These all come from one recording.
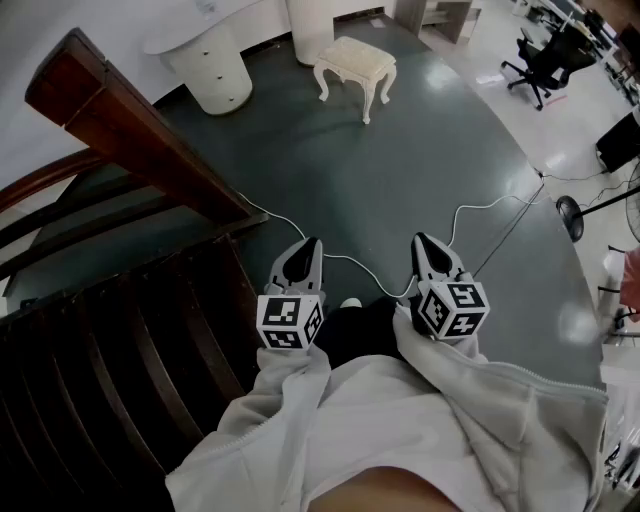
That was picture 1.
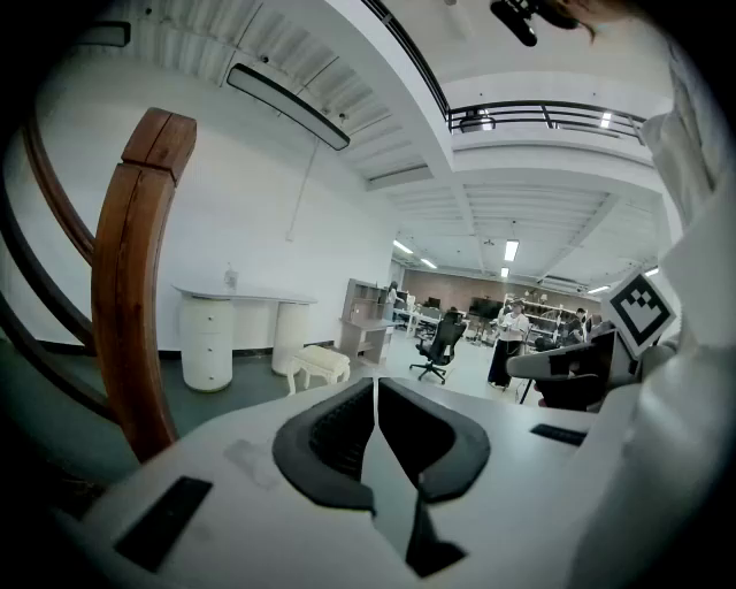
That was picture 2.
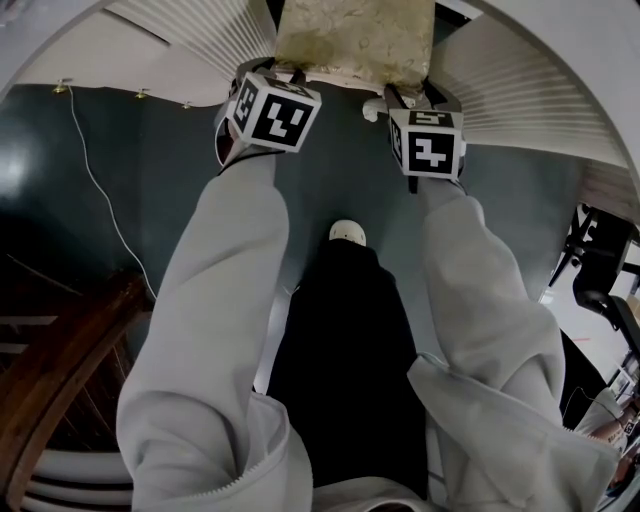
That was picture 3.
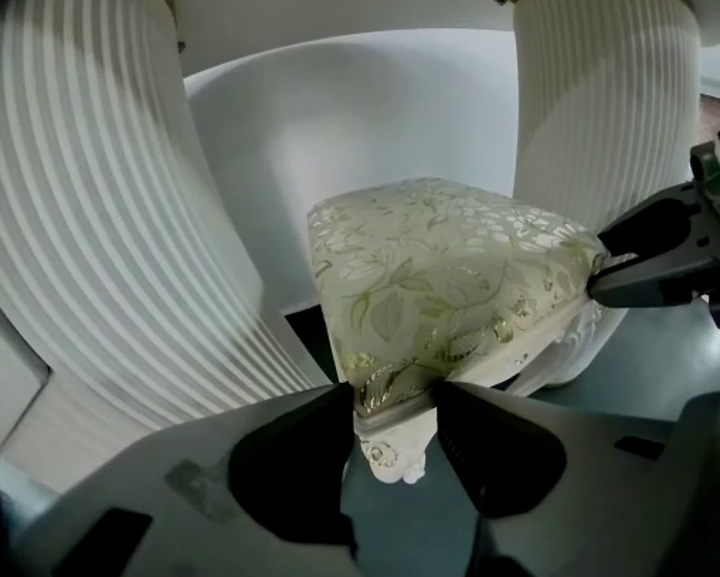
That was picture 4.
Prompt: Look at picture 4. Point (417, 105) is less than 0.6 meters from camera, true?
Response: Yes.

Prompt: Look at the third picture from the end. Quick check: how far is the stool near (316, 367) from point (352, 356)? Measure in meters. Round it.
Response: Estimated: 1.3 meters.

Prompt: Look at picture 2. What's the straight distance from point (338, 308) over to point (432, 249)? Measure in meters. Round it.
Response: Approximately 3.4 meters.

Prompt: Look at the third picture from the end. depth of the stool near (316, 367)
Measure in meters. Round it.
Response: 1.0 meters from the camera.

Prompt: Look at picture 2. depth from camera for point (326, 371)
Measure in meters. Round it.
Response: Approximately 1.0 meters.

